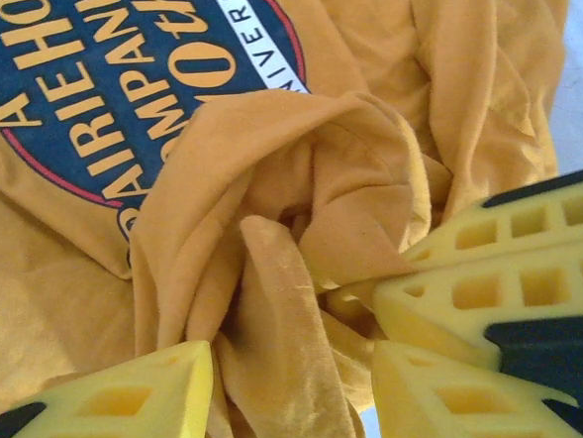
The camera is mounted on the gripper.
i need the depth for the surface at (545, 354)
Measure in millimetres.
About 65 mm from the camera.
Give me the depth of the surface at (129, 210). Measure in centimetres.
Looks like 18 cm.
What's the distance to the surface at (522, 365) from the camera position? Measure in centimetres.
Approximately 7 cm.
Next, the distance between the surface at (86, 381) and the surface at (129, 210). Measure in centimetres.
13 cm
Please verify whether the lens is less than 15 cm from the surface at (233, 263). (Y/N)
Y
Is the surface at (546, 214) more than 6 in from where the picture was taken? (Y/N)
N
